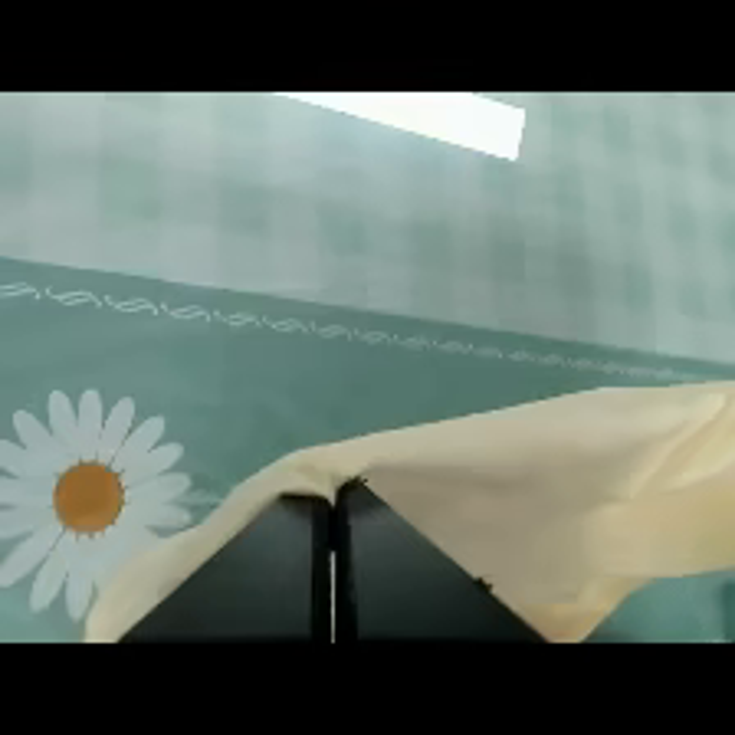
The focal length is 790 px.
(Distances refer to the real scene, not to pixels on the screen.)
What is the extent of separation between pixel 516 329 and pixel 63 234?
13.70 inches

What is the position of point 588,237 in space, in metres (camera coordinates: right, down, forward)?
(0.218, -0.126, 0.697)

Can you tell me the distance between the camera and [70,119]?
0.486 m

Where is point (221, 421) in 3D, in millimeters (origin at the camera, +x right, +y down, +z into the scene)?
(-74, 25, 485)

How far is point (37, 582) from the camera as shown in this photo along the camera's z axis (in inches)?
16.16

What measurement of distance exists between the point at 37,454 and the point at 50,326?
2.91 inches

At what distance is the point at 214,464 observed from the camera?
47.6 centimetres

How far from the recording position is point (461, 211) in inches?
24.71

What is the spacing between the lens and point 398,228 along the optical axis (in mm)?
593

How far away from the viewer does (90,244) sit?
1.548 feet

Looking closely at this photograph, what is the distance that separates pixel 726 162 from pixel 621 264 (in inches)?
9.23

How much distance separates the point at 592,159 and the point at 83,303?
0.490 m

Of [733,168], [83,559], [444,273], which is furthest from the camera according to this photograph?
[733,168]

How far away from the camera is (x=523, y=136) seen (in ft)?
2.253

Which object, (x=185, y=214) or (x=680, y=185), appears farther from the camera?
(x=680, y=185)

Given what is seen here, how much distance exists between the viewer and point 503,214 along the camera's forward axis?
651mm

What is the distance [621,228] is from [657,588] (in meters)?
0.321

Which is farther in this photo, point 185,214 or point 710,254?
point 710,254

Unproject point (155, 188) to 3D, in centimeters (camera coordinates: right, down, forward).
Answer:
(-11.9, -12.2, 50.2)

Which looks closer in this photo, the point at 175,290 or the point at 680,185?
the point at 175,290

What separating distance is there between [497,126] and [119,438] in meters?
0.423

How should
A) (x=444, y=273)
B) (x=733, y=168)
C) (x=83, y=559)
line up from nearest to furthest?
(x=83, y=559) → (x=444, y=273) → (x=733, y=168)

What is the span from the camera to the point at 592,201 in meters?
0.711
